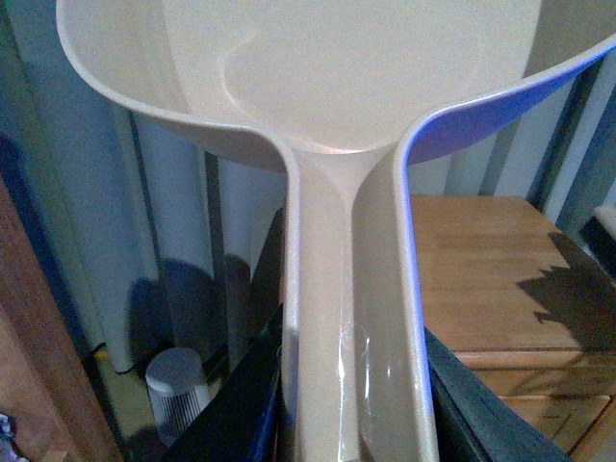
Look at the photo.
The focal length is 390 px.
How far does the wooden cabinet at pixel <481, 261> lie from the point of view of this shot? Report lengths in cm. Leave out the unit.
60
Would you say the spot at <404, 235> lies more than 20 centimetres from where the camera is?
No
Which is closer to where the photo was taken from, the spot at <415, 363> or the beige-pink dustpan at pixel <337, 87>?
spot at <415, 363>
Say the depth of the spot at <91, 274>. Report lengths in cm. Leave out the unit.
81
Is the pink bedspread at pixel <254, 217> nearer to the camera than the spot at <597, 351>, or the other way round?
Not in the image
